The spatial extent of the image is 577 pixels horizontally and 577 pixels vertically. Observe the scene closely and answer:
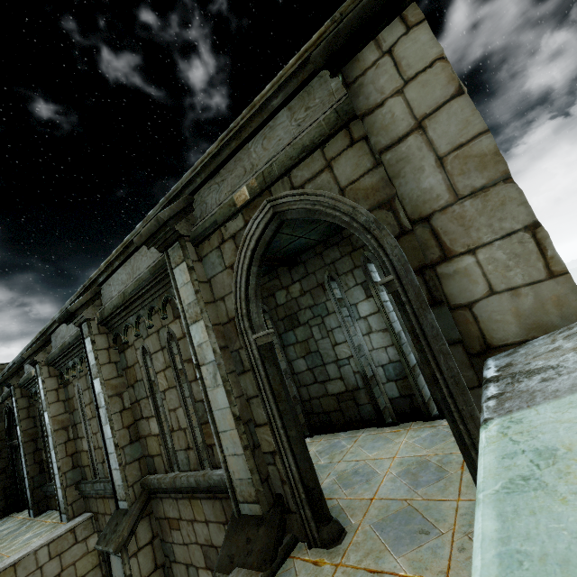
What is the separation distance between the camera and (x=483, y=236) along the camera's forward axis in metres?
2.04

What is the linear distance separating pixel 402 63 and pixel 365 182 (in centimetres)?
95

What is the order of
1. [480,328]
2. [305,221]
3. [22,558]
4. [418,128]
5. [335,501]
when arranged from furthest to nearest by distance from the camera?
[22,558]
[305,221]
[335,501]
[418,128]
[480,328]

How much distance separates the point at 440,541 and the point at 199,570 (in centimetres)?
441

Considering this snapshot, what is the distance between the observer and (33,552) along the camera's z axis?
646cm

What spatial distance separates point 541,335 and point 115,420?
275 inches

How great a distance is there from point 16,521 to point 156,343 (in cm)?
1005

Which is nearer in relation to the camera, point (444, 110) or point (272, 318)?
point (444, 110)

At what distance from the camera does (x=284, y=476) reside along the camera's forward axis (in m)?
3.61

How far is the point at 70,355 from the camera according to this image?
301 inches

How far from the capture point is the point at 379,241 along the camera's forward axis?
2.80 metres

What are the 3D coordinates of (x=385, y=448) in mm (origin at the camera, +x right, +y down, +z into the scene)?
(1723, 2845, 5129)

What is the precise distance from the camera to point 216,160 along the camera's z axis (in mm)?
4172

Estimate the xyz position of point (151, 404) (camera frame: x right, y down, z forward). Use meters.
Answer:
(-2.71, 2.30, 5.73)

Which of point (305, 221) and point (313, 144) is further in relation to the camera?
point (305, 221)

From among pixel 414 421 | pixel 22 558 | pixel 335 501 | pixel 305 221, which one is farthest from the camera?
pixel 22 558

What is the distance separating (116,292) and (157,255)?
68.4 inches

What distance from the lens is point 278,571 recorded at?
3.17 m

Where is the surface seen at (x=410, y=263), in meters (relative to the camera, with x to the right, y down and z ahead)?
(1.13, -0.23, 2.67)

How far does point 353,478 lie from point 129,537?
14.2 feet

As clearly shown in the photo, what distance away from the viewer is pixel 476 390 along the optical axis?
7.96 ft

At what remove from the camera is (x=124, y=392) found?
6.23 m

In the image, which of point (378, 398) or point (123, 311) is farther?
point (378, 398)
